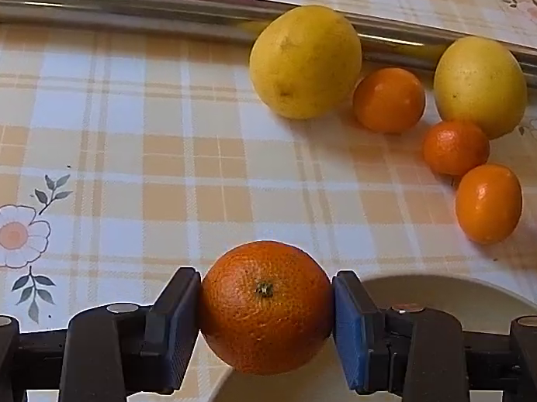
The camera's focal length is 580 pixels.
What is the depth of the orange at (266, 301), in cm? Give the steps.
True span ≈ 3.5 cm
Endpoints: (266, 241), (266, 376)
Span in pixels = 376 - 241 = 135 px
Distance = focal length × true span / span in pixels = 580 × 3.5 / 135 = 15.0 cm
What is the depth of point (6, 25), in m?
0.305
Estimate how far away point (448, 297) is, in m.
0.227
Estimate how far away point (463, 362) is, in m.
0.082
